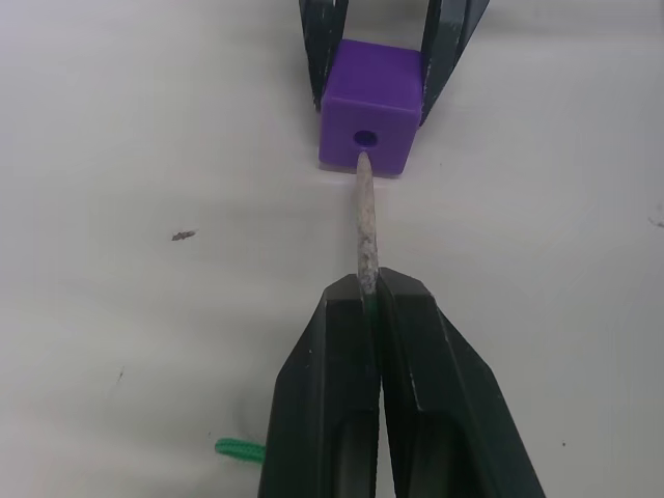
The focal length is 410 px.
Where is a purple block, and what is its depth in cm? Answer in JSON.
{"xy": [371, 98], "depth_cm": 12.2}
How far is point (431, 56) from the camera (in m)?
0.12
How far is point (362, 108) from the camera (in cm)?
12.2
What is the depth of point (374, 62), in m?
0.13
